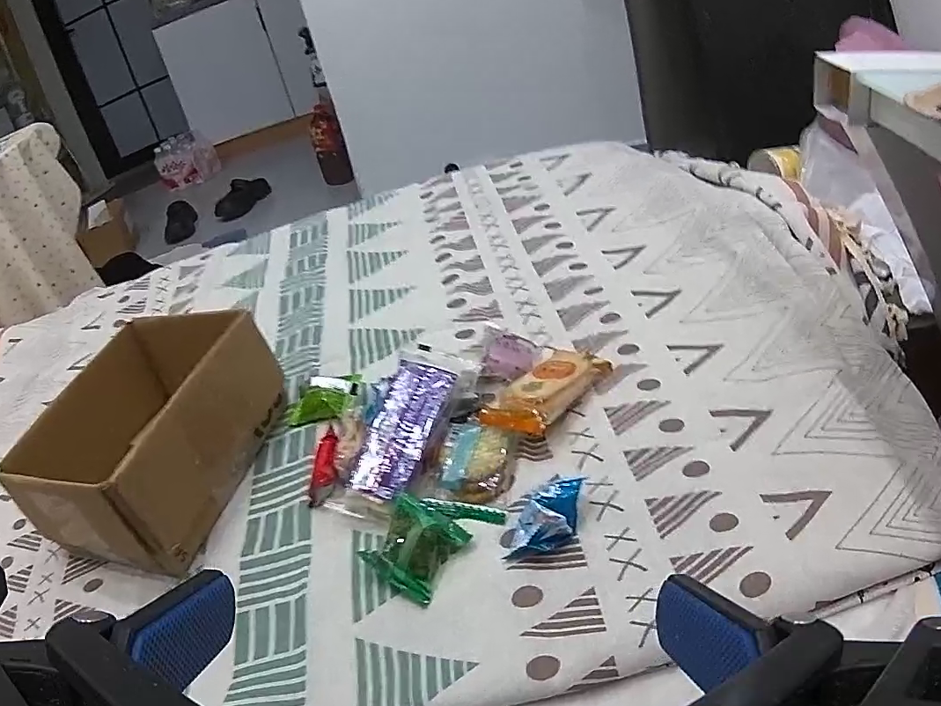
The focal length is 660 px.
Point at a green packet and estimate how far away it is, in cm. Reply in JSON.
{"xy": [422, 540], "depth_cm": 38.1}
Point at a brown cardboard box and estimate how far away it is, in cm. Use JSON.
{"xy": [128, 468], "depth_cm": 37.7}
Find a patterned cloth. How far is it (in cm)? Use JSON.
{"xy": [755, 448], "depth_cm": 38.7}
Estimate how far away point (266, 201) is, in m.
2.20
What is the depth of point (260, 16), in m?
2.35
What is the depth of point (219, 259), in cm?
84.2
